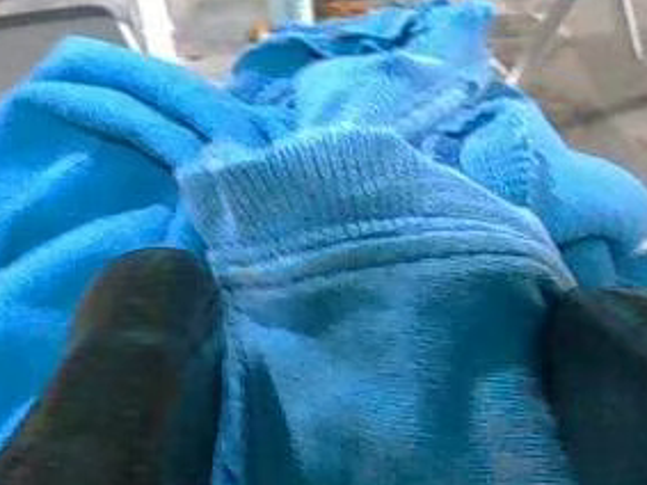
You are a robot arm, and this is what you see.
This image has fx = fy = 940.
[request] Can you tell how far the crumpled blue towelling cloth located at [369, 387] is from the camera? No need to be exact. Tell me briefly.
[reply] Looks like 4in.
[request] Is the spot at [522, 145] in excess of 7in from the lens?
[reply] no
[request] How much distance separates the camera from the spot at [236, 481]? No need to be exact. Answer in a sentence.
[reply] The spot at [236, 481] sits about 4in away.
